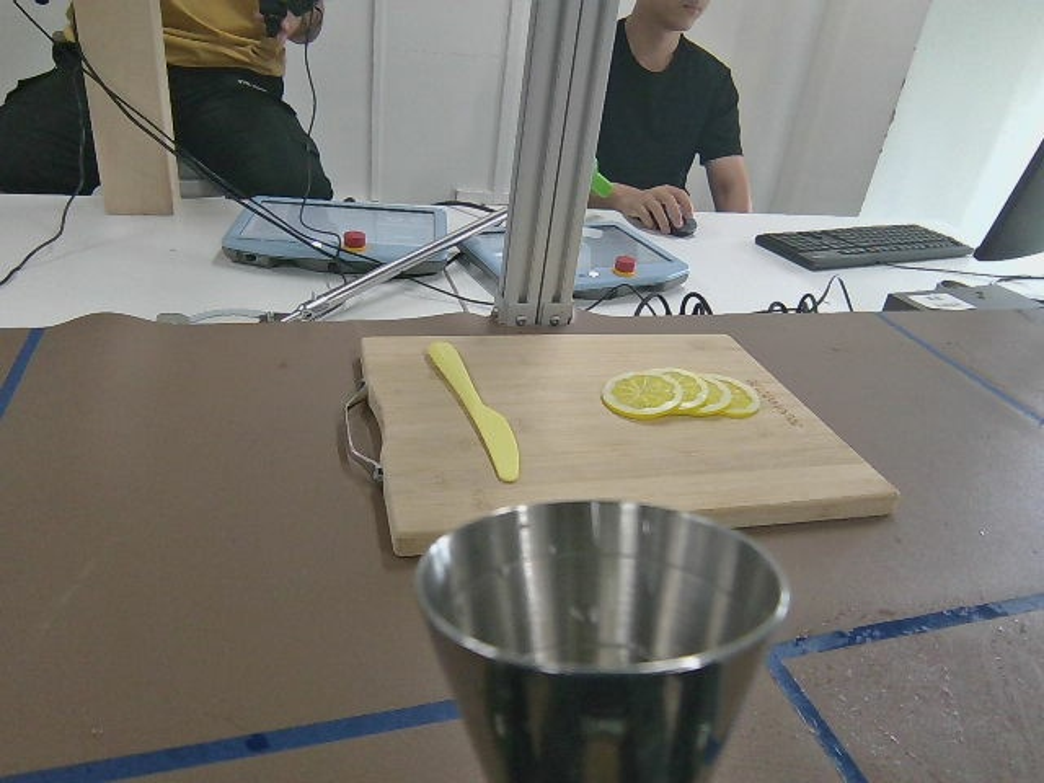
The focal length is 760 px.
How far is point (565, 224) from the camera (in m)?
0.638
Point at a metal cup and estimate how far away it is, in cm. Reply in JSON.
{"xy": [599, 628], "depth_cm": 14.3}
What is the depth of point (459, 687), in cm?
10.7
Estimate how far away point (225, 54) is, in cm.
142.4
